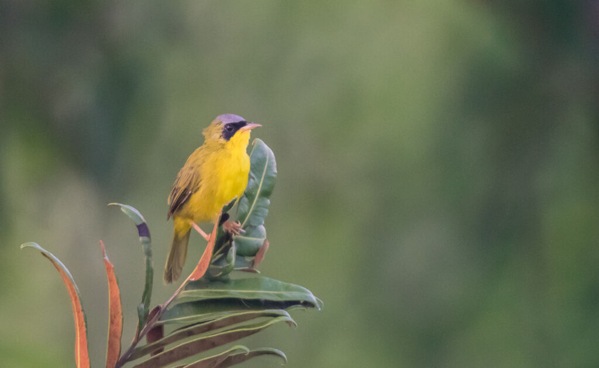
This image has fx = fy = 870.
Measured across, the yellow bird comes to 4 cm.
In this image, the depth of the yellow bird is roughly 59 cm.
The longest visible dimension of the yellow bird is 12 cm.
